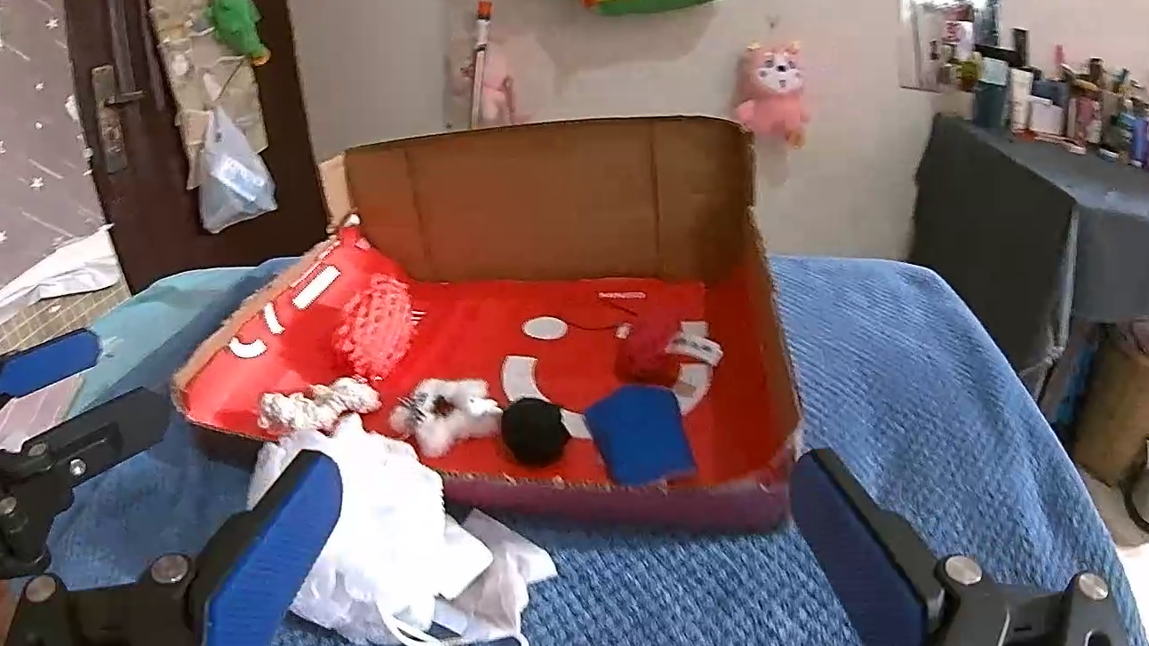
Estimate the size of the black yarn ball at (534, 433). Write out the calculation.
Physical size ~ 3.7 cm
Opposite edges: (523, 398), (545, 466)
Apparent size = sqrt((545 - 523)**2 + (466 - 398)**2) = 71 px
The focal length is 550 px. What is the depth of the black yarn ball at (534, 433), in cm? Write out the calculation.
Distance = focal length * physical size / apparent size = 550 * 3.7 / 71 = 28.7 cm
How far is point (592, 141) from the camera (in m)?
0.411
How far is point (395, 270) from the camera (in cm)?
49.4
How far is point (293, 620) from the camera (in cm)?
19.9
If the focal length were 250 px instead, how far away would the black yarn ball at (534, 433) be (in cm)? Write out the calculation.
Distance = focal length * physical size / apparent size = 250 * 3.7 / 71 = 13.0 cm
